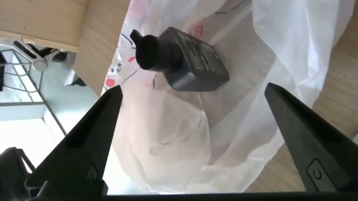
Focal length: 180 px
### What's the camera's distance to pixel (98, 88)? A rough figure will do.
~0.44 meters

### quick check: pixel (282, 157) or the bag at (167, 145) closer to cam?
pixel (282, 157)

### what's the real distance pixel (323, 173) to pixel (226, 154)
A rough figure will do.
~0.17 meters

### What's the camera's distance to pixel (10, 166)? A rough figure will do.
~0.41 meters

